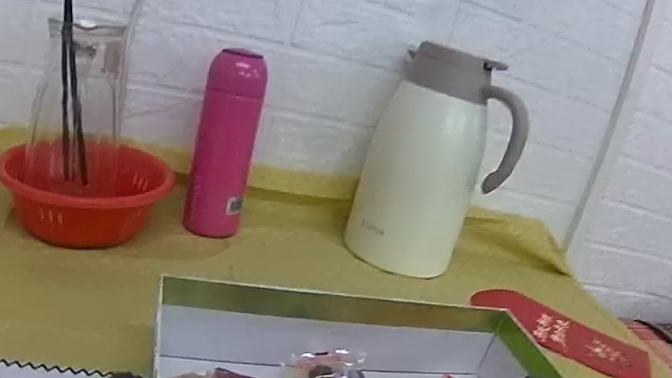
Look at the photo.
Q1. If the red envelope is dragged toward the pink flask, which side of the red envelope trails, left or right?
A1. right

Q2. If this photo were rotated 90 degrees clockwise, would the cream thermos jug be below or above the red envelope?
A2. above

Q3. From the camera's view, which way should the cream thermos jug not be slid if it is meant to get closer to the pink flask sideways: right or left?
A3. right

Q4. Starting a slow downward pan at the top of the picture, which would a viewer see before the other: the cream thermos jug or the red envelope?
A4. the cream thermos jug

